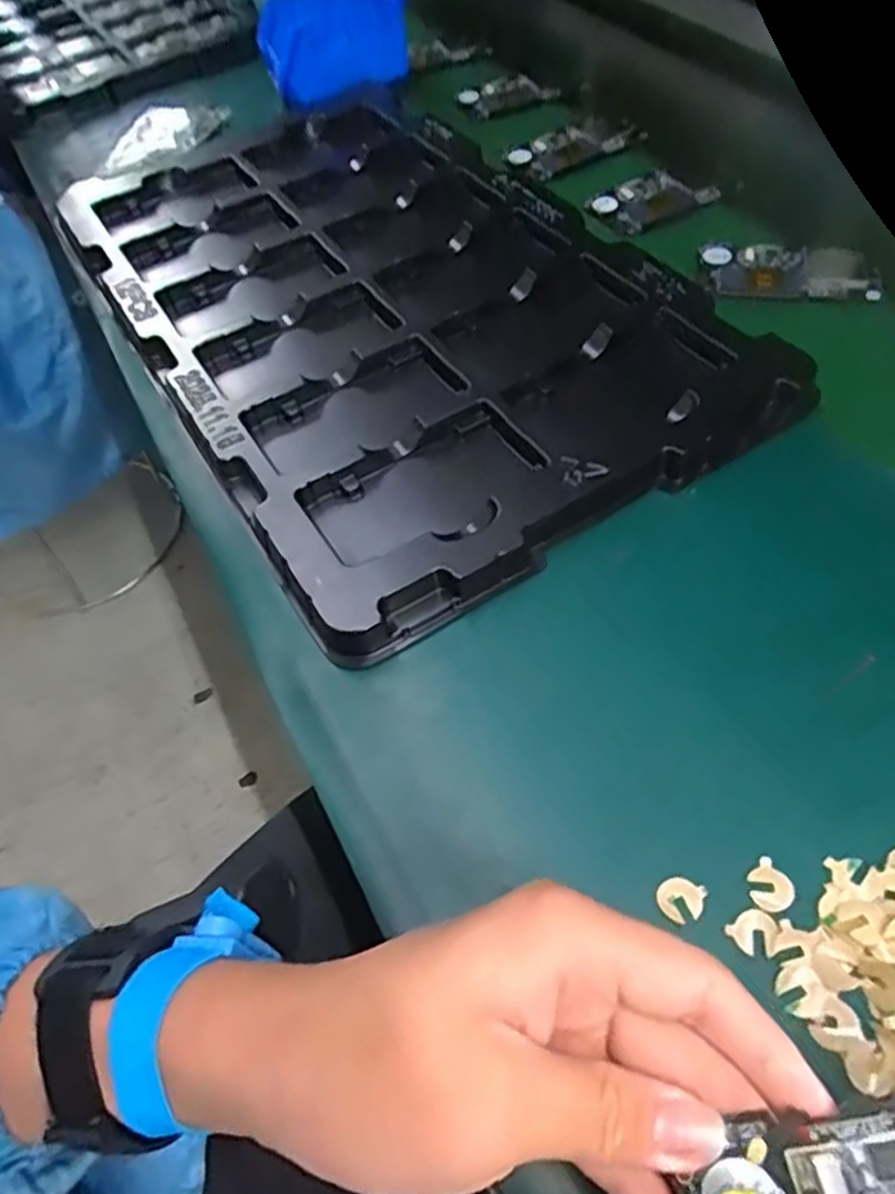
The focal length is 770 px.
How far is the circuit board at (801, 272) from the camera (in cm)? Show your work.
Edge pixels: (699, 268), (877, 273)
Actual size: about 12.8 cm
Size in the image = sqrt((877 - 699)^2 + (273 - 268)^2) = 178 px
Distance from the camera = focal length * actual size / size in the image = 770 * 12.8 / 178 = 55.4 cm
